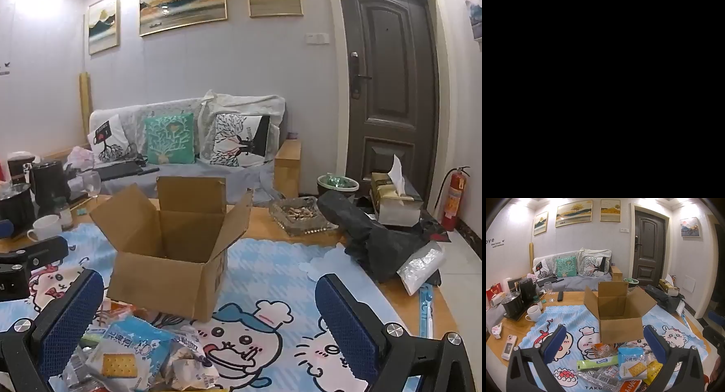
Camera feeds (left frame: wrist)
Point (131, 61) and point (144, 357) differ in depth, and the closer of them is point (144, 357).
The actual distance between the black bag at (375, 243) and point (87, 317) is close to 455 mm.
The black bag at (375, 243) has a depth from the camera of 411 mm.
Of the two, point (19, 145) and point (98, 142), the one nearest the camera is point (19, 145).
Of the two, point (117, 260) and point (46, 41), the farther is point (46, 41).
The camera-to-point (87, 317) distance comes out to 84 mm.
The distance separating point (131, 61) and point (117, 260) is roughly 2169 mm.
